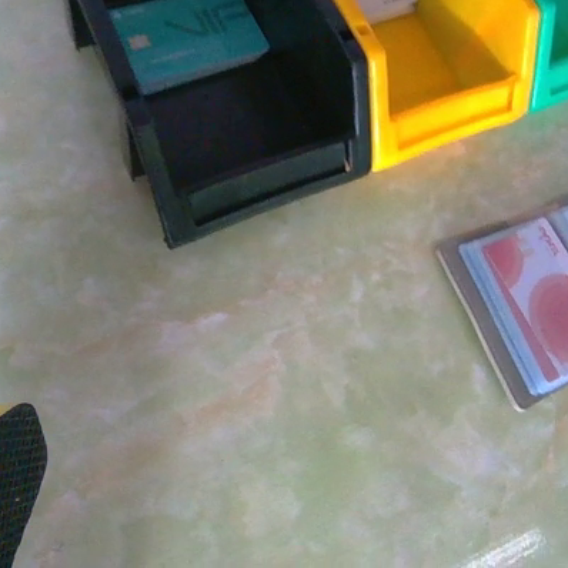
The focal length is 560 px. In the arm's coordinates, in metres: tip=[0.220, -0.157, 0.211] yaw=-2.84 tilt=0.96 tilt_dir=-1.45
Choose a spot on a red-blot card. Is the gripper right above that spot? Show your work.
Red-blot card: pixel (545, 297)
Spot straight below the gripper: (213, 448)
Gap right in the picture ~ 0.188 m
Gap up in the picture ~ 0.087 m
Picture right, in the arm's axes = (cos(yaw), sin(yaw)) = (cos(-2.84), sin(-2.84)) = (-0.955, -0.297)
Picture up, in the arm's axes = (-sin(yaw), cos(yaw)) = (0.297, -0.955)
Move = gap right * picture right + gap up * picture up = 0.188 * (-0.955, -0.297) + 0.087 * (0.297, -0.955) = (-0.154, -0.139) m
New position = tip + move = (0.220, -0.157) + (-0.154, -0.139) = (0.066, -0.296) m
Length of the move = sqrt((-0.154)**2 + (-0.139)**2) = 0.207 m
Lined up (within 0.02 m)? 0.207 >= 0.02, so no
